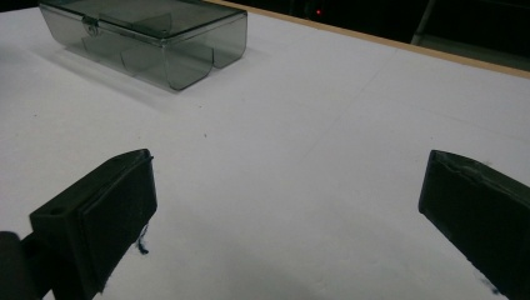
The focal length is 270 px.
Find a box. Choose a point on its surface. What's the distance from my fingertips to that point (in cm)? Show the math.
Where the fingertips would meet: at (285, 165), depth ~ 11.2 cm
Box: at (150, 38), depth ~ 21.7 cm
Ahead = object depth - fingertip depth = 21.7 - 11.2 = 10.5 cm
Right of the fingertips ~ -10.0 cm
Down from the fingertips ~ -9.6 cm
Distance = sqrt(ahead**2 + right**2 + down**2) = sqrt(10.5**2 + (-10.0)**2 + (-9.6)**2) = 17.4 cm
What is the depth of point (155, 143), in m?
0.192
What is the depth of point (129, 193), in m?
0.071
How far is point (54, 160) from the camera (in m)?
0.173
